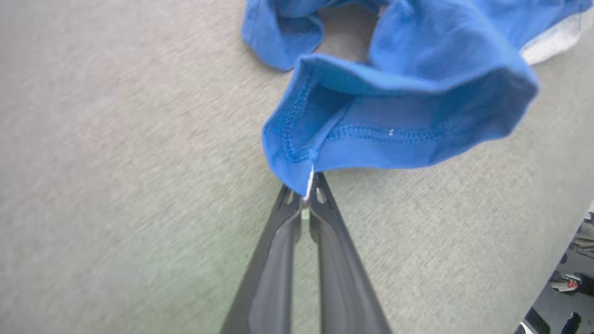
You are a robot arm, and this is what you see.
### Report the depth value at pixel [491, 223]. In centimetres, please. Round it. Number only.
14

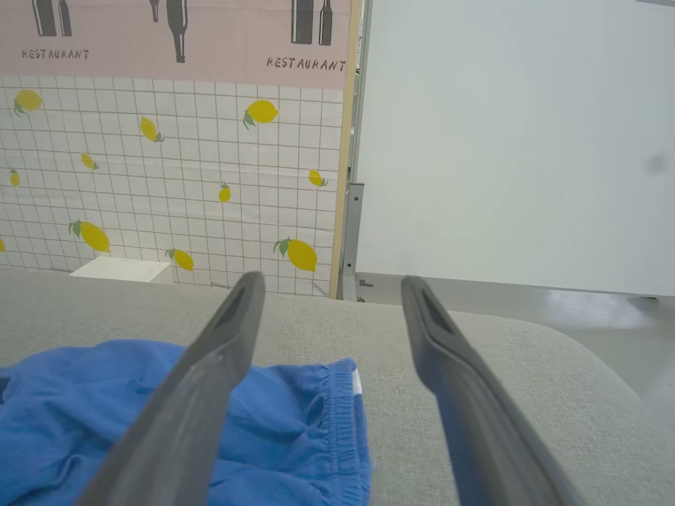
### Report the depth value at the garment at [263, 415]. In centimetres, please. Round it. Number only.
21

